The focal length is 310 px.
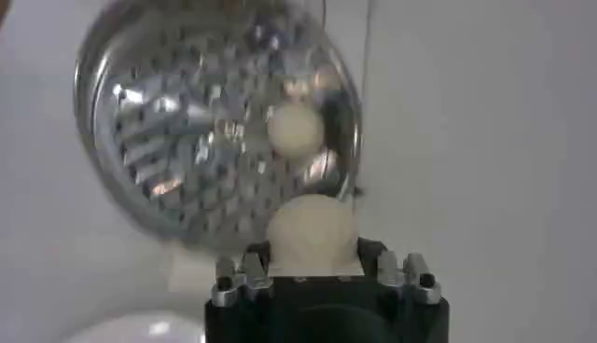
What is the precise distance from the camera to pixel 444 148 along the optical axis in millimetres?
675

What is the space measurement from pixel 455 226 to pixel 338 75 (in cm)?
48.3

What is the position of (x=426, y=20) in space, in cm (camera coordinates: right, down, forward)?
(27.0, -33.1, 64.5)

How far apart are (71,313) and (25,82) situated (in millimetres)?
313

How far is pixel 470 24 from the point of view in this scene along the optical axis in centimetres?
64.8

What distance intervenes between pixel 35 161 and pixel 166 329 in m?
0.29

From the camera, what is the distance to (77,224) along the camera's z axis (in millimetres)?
407

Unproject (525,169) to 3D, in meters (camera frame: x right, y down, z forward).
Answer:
(0.549, -0.017, 0.734)

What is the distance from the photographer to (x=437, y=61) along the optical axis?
0.65 meters

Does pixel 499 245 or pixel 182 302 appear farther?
pixel 499 245

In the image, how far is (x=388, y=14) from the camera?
67.7 centimetres

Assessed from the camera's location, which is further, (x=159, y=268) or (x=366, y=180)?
(x=366, y=180)

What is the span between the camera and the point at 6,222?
37.5cm

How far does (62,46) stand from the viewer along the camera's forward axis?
1.413 ft

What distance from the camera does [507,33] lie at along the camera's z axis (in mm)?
707

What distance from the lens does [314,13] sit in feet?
2.12

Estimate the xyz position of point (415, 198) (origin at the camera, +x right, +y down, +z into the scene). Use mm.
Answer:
(252, 50, 666)

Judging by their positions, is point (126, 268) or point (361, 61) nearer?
point (126, 268)

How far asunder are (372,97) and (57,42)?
0.56 m

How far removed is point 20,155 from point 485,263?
2.869ft

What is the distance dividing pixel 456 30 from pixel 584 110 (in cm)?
39.7
